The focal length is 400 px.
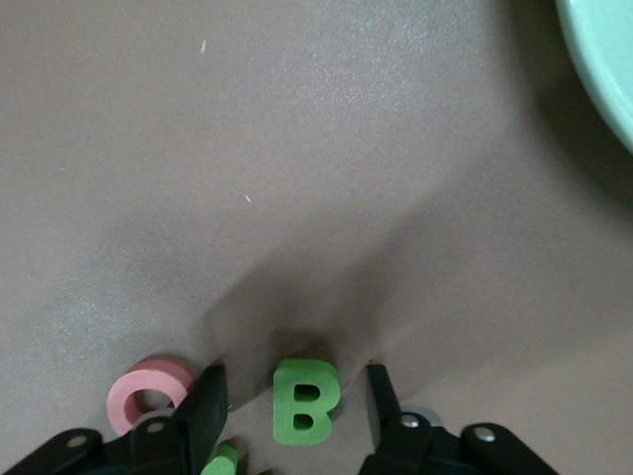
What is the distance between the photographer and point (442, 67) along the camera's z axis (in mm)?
133

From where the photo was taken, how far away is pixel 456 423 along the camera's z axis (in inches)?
6.10

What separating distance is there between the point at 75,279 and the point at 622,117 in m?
0.185

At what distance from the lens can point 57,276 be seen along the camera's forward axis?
0.481 ft

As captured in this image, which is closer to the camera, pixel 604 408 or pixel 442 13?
pixel 442 13

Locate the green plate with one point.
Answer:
(616, 62)

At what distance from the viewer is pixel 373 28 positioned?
0.432 feet

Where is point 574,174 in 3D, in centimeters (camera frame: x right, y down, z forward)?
(9.0, -2.2, 13.7)

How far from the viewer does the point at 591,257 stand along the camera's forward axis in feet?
0.468

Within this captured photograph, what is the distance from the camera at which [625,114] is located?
0.356ft

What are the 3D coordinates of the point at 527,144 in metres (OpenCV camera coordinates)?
(0.073, -0.032, 0.136)

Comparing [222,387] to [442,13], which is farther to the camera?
[222,387]

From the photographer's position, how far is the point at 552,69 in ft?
0.431

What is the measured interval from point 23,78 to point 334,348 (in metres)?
0.144

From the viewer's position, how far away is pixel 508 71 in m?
0.132

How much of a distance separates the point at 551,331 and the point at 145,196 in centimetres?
15.8

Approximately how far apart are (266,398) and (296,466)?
0.105ft

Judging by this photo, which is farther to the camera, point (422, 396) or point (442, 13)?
point (422, 396)
